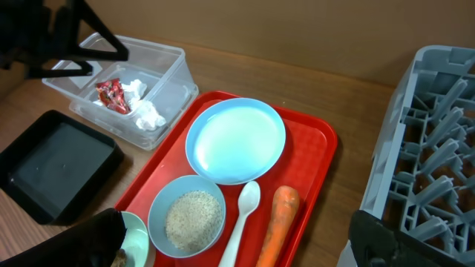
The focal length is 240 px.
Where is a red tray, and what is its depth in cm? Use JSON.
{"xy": [299, 170], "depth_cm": 39.7}
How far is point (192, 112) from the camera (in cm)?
51.3
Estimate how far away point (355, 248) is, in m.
0.090
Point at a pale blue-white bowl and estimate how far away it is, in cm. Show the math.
Pixel: (236, 133)
Opposite edges: (185, 141), (284, 141)
Span in the image = 284 - 185 = 99 px
Actual span ≈ 18.4 cm
Distance = focal length * actual span / span in the image = 240 * 18.4 / 99 = 44.6 cm
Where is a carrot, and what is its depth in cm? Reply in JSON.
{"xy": [286, 201], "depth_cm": 33.8}
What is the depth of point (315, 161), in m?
0.400
